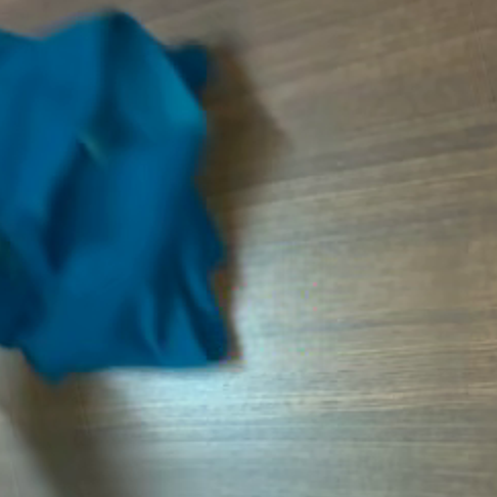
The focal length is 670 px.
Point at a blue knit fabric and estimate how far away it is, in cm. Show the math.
Location: (43, 125)
Endpoints: (34, 39), (59, 375)
Apparent span = √((59 − 34)² + (375 − 39)²) = 337 px
Physical span ≈ 22.5 cm
Depth = focal length × physical span ÷ apparent span = 670 × 22.5 ÷ 337 = 44.7 cm
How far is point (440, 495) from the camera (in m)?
0.400
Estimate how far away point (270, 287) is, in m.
0.441
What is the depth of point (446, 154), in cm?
39.7
